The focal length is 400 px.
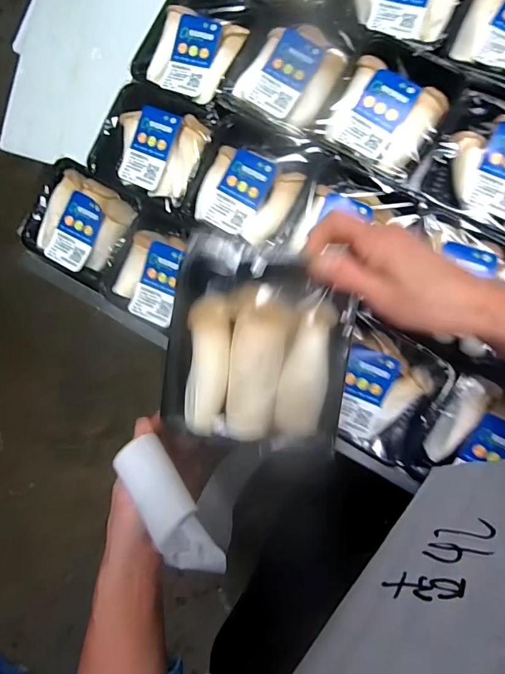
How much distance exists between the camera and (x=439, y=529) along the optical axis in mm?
213

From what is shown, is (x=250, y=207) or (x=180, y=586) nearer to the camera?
(x=250, y=207)

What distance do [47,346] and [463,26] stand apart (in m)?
1.867

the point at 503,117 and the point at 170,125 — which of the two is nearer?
the point at 503,117

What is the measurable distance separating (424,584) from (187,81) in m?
0.588

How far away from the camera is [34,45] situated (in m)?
0.969

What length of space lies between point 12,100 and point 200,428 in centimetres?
109.8

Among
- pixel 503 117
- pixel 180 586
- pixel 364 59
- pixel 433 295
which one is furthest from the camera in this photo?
pixel 180 586

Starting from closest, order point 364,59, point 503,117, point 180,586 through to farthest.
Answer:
point 503,117
point 364,59
point 180,586

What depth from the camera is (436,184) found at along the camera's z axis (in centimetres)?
48.2

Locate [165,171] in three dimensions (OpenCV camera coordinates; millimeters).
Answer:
(-113, -217, 515)

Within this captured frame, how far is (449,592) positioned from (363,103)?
49.0 centimetres

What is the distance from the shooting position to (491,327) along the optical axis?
25.3 centimetres

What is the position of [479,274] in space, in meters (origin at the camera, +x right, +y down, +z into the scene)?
(0.250, -0.070, 0.426)

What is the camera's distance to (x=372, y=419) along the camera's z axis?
463 mm

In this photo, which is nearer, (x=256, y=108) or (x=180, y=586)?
(x=256, y=108)

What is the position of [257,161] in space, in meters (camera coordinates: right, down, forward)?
(0.007, -0.219, 0.487)

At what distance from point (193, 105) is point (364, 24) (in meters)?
0.239

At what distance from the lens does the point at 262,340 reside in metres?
0.301

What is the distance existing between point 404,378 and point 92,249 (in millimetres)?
443

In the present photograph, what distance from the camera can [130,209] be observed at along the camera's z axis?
55.1cm

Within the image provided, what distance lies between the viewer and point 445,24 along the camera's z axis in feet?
1.526

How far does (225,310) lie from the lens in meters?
0.315
